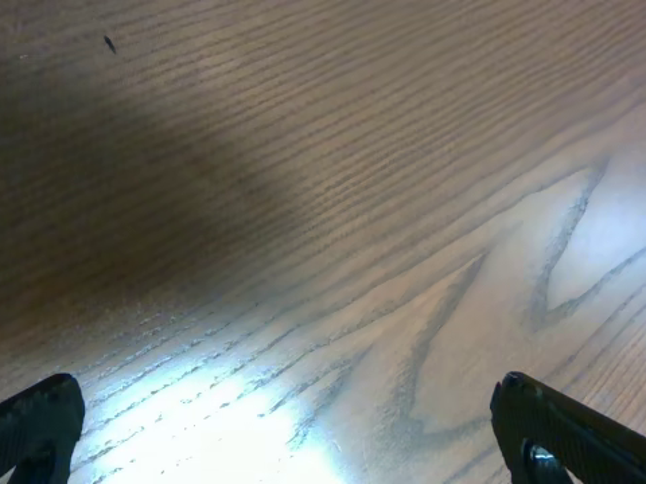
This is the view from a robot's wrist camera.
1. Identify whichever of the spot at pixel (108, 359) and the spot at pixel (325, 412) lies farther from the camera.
The spot at pixel (325, 412)
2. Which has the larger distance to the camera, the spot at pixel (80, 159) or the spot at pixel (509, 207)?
The spot at pixel (509, 207)
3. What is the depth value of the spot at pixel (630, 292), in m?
0.267 m
